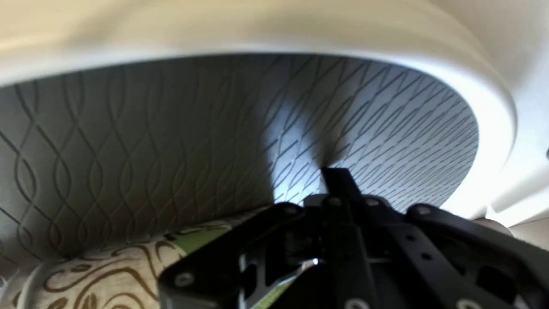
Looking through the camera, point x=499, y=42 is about 155 mm away.
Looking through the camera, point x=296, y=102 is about 123 mm away.
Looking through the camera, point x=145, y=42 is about 84 mm away.
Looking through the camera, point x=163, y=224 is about 156 mm away.
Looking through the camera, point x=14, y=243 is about 127 mm away.
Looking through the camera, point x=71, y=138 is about 102 mm away.
